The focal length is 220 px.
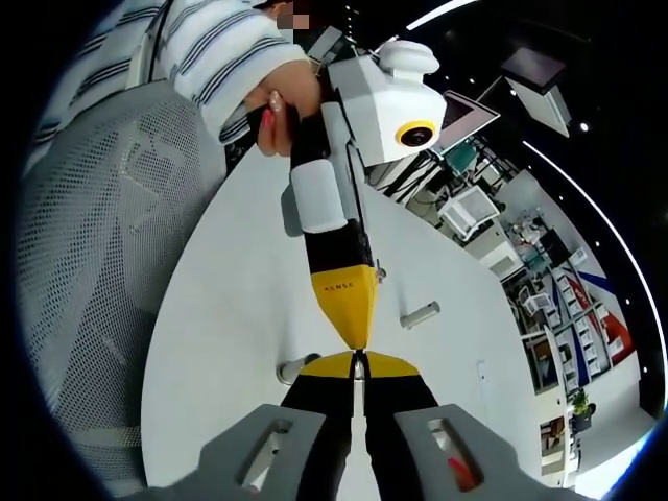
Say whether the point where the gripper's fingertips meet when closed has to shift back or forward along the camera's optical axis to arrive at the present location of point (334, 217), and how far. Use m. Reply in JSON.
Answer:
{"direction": "back", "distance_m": 0.032}

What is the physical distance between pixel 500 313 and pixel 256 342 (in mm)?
841

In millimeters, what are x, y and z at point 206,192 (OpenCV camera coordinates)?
(-200, -89, 256)

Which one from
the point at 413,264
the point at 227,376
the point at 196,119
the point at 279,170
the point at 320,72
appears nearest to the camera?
the point at 320,72

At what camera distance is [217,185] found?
27.9 cm

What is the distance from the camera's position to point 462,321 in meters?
0.459

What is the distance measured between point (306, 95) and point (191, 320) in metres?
0.206

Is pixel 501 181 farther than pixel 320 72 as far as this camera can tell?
Yes

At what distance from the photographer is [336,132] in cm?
9.4

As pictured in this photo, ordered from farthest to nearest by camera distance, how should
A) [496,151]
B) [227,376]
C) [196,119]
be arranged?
[496,151] > [196,119] > [227,376]

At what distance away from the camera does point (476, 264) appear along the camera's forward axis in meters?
0.795

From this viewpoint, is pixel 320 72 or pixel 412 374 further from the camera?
pixel 320 72

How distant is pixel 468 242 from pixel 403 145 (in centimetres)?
367.6

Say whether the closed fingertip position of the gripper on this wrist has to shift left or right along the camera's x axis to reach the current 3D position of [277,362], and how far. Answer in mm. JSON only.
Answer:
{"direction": "left", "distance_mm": 75}

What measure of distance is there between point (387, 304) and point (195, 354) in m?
0.277

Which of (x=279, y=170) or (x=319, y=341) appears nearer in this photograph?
(x=319, y=341)

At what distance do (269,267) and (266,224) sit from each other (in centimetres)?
6.9

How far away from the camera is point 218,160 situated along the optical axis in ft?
0.865

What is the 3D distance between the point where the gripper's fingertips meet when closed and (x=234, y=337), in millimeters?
128

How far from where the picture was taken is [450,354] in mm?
360

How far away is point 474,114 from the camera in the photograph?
1.639 ft

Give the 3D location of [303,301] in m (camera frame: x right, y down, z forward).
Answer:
(-0.054, 0.054, 0.256)

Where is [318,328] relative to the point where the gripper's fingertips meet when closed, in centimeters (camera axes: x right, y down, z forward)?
(-3.9, 2.2, 12.0)

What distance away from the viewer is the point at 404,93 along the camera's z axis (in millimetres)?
94

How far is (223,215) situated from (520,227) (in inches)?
191.76

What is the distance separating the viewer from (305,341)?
0.226 metres

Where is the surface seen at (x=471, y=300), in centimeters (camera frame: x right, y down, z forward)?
(35.1, 12.8, 55.9)
